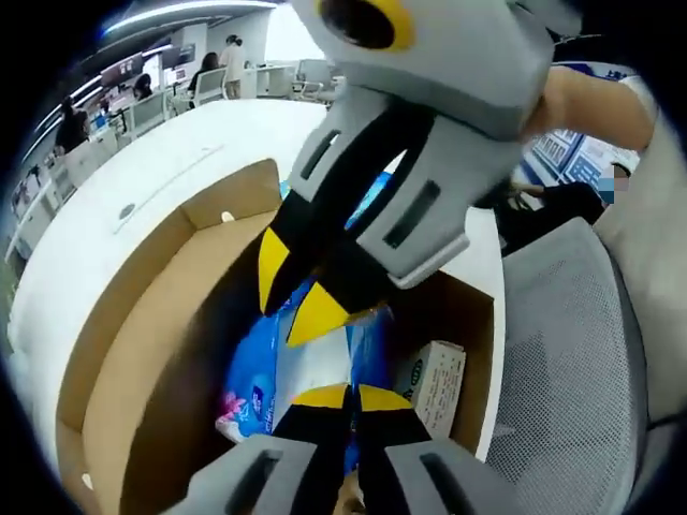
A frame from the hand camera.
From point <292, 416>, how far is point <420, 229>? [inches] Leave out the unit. 3.1
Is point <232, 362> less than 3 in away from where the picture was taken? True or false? false
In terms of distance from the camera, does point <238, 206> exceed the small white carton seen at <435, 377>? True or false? true
